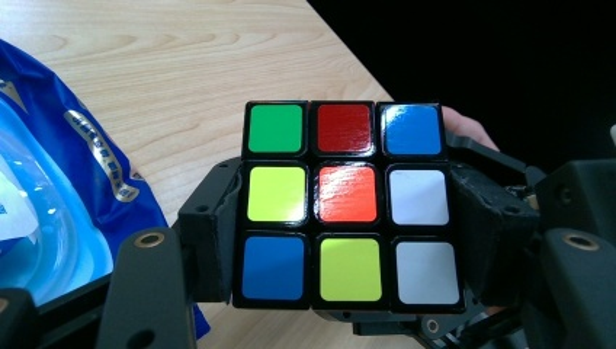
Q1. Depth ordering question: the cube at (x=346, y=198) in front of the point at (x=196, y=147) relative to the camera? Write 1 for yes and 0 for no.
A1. 1

